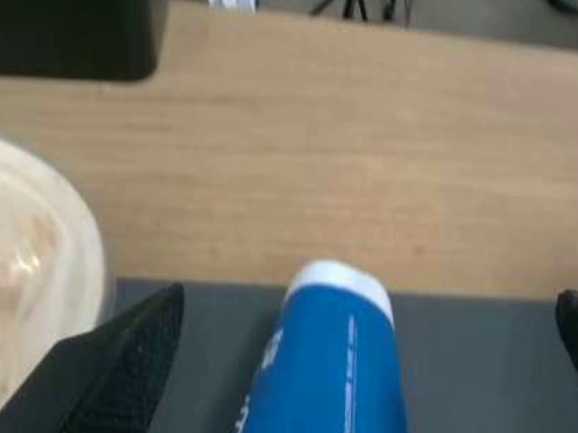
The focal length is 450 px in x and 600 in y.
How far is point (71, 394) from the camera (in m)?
0.081
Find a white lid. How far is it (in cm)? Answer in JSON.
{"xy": [324, 272], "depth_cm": 20.1}
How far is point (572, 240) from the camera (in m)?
0.311
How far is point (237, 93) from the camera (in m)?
0.346
